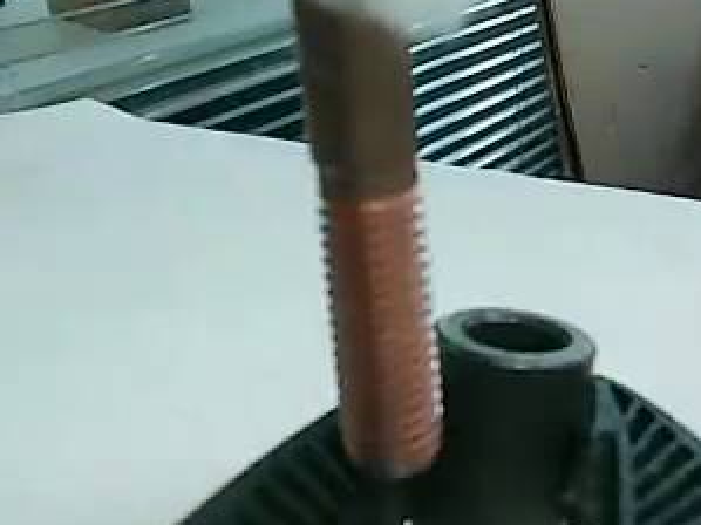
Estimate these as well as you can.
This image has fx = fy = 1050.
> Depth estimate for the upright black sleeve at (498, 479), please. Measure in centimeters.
Approximately 11.9 cm
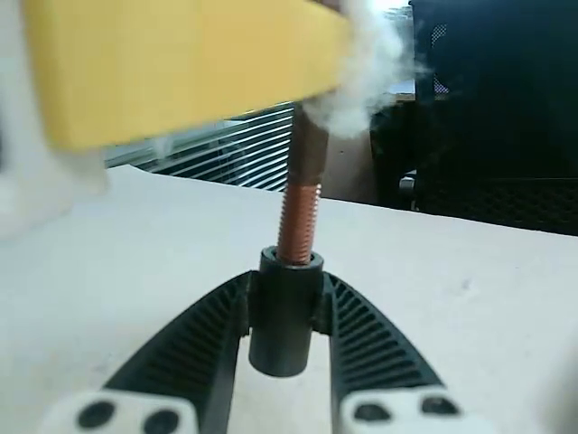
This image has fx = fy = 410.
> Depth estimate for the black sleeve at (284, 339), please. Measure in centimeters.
Approximately 12.5 cm
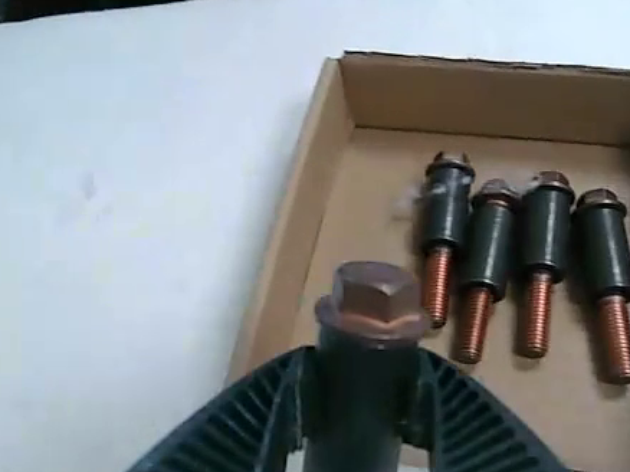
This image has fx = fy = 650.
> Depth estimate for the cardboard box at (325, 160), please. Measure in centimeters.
Approximately 29.0 cm
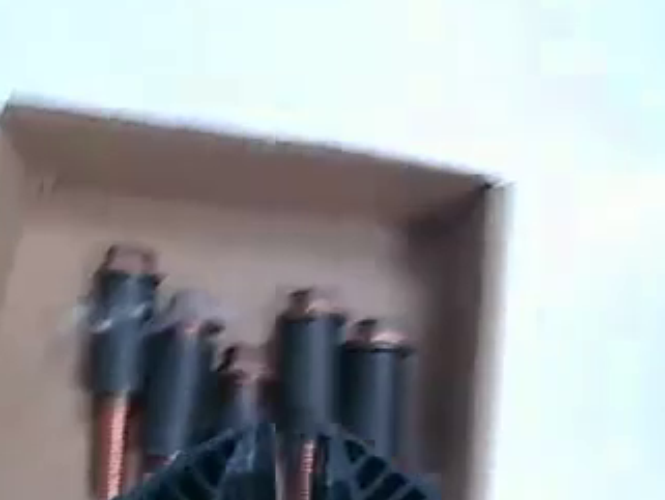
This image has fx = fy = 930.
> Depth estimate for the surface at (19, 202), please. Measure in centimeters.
Approximately 28.2 cm
